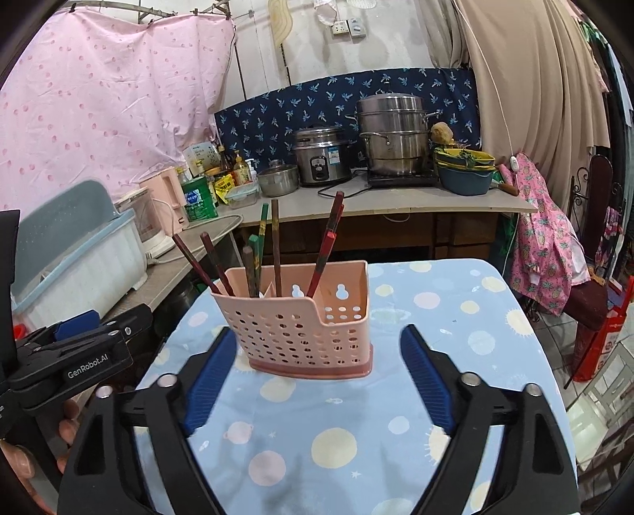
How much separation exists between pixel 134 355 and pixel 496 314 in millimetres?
1002

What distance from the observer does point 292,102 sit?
3.478 feet

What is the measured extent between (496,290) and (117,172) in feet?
3.83

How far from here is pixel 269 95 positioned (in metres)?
1.05

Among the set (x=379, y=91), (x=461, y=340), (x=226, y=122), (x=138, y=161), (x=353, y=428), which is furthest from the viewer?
(x=226, y=122)

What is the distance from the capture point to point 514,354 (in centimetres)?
25.5

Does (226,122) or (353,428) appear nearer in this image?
(353,428)

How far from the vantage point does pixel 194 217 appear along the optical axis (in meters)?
0.87

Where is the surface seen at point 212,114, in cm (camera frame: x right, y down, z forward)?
(-61.3, -87.5, 112.3)

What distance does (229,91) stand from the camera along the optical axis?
3.704 feet

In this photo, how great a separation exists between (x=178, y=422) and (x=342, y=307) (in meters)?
0.27

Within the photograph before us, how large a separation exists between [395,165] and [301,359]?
0.80 m

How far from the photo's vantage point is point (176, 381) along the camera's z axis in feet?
0.23

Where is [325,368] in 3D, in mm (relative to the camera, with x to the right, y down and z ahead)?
(10, 133, 303)

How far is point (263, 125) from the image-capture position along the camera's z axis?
1164 millimetres

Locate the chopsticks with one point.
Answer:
[275, 250]

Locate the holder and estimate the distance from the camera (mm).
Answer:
(301, 325), 268 mm

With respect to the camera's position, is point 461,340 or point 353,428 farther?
point 461,340

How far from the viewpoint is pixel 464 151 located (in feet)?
2.18
